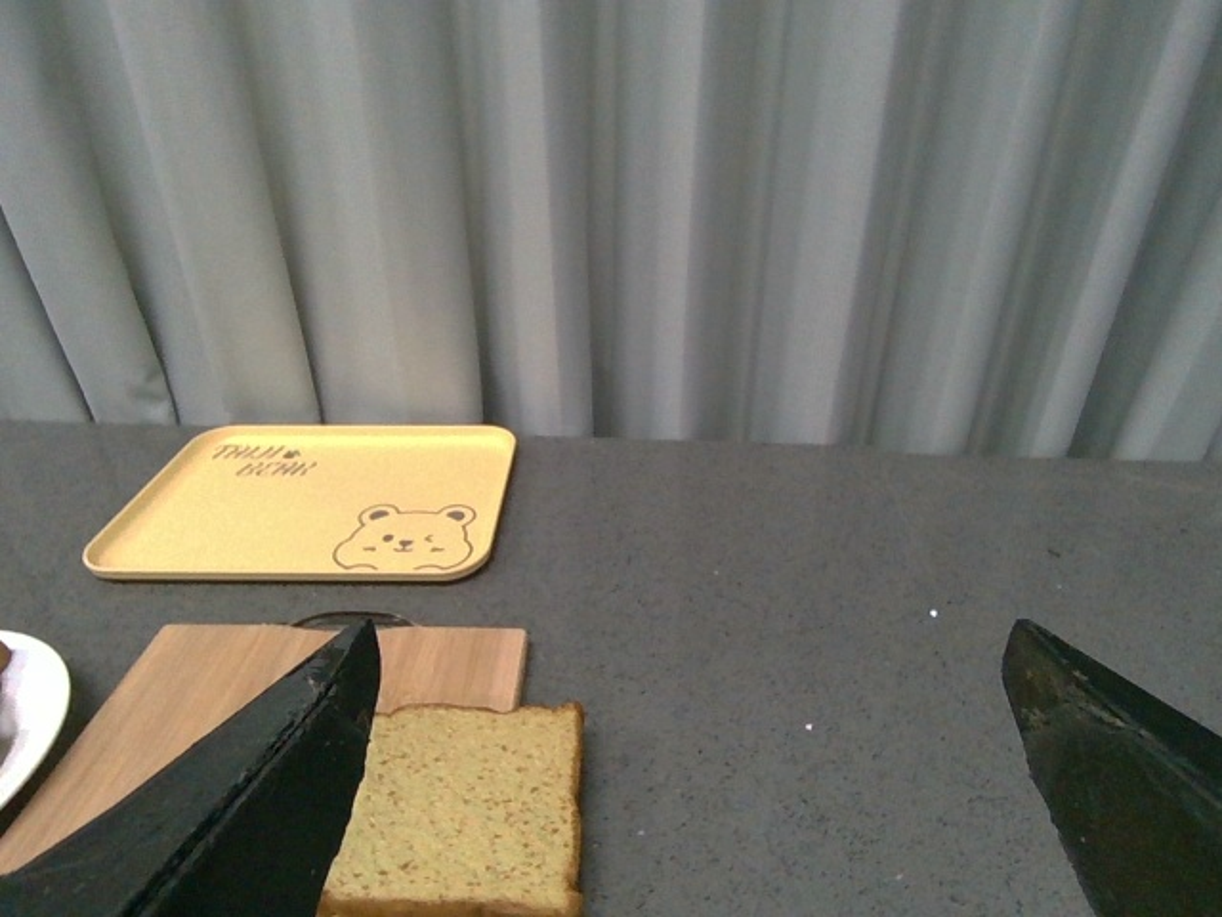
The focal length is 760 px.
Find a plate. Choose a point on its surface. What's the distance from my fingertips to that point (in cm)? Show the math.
Where the fingertips would meet: at (671, 639), depth ≈ 10.0 cm
Plate: at (270, 501), depth ≈ 65.0 cm
Ahead = object depth - fingertip depth = 65.0 - 10.0 = 55.0 cm
Right of the fingertips ≈ -30.1 cm
Down from the fingertips ≈ 0.6 cm
Straight-line distance = √(ahead² + right² + down²) = √(55.0² + (-30.1)² + 0.6²) = 62.7 cm
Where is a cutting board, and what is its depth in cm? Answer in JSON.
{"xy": [197, 673], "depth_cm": 45.6}
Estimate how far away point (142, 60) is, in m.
0.567
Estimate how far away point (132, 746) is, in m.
0.411
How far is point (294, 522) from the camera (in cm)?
62.3
